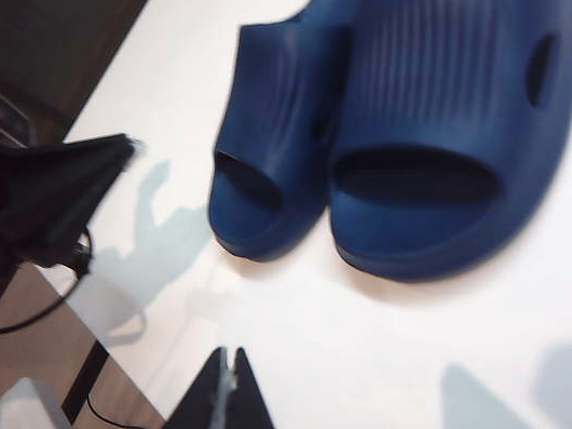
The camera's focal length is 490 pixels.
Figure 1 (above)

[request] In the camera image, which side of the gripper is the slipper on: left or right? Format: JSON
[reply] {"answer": "right"}
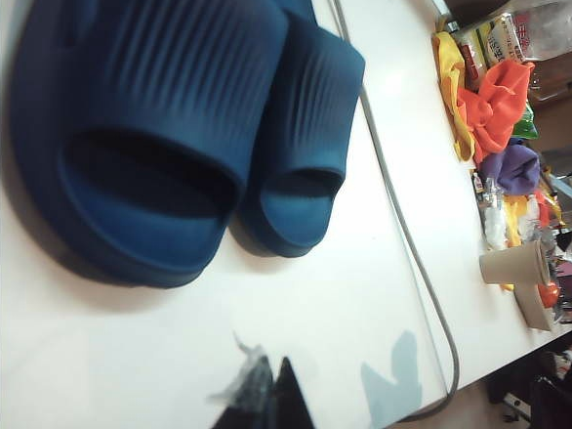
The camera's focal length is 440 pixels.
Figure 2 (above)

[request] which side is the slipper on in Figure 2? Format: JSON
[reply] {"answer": "left"}
